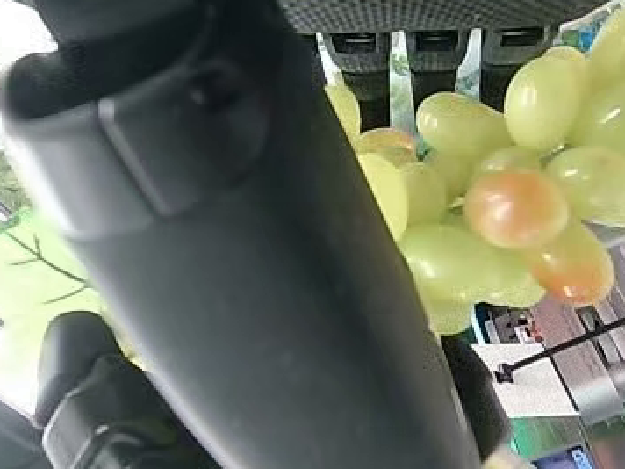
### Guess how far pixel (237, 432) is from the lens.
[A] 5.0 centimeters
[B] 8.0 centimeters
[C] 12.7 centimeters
[B]

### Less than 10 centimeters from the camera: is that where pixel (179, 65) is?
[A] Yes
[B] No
[A]

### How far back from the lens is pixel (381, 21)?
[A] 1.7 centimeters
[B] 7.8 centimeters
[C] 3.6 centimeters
[B]

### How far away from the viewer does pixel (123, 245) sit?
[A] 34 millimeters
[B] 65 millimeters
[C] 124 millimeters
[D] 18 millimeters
[B]

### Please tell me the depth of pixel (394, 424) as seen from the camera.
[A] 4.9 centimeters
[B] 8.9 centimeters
[B]

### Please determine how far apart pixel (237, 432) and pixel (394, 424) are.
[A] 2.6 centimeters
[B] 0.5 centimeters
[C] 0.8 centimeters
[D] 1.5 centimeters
[A]

